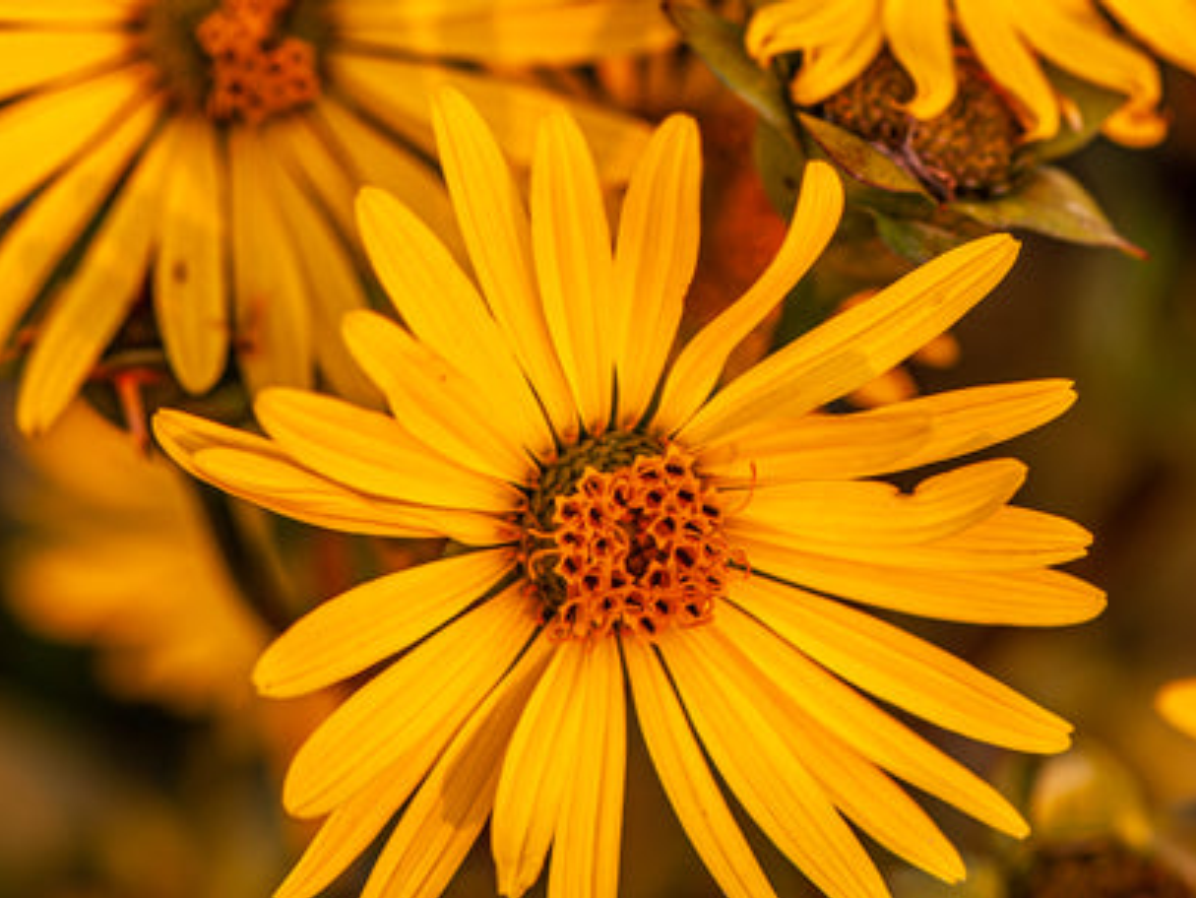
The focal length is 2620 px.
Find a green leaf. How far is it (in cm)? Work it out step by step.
Position in the image: (1049, 211)
Opposite edges: (952, 202), (1144, 255)
Span in pixels = √((1144 - 952)² + (255 - 202)²) = 199 px
Physical span ≈ 1.6 cm
Distance = focal length × physical span / span in pixels = 2620 × 1.6 / 199 = 21.1 cm
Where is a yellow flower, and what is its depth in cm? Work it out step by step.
Position in the image: (636, 553)
Opposite edges: (166, 412), (1061, 748)
Span in pixels = √((1061 - 166)² + (748 - 412)²) = 956 px
Physical span ≈ 7.5 cm
Distance = focal length × physical span / span in pixels = 2620 × 7.5 / 956 = 20.6 cm
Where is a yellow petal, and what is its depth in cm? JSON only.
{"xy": [589, 837], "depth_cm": 20.5}
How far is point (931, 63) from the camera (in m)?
0.205
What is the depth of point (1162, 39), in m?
0.211
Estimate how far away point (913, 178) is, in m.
0.208
